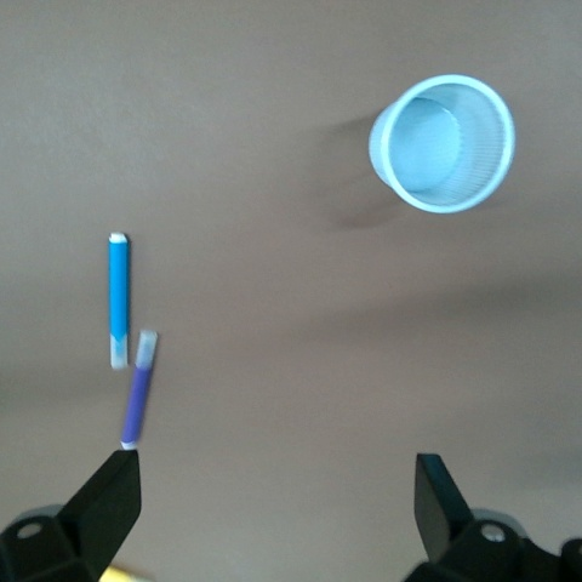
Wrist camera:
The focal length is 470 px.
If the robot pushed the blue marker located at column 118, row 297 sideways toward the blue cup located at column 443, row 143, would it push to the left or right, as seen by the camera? right
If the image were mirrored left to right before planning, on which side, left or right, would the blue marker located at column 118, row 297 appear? right
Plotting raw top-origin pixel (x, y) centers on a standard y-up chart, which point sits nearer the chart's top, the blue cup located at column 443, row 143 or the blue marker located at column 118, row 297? the blue marker
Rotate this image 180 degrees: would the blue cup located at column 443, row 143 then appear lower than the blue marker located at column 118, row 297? yes
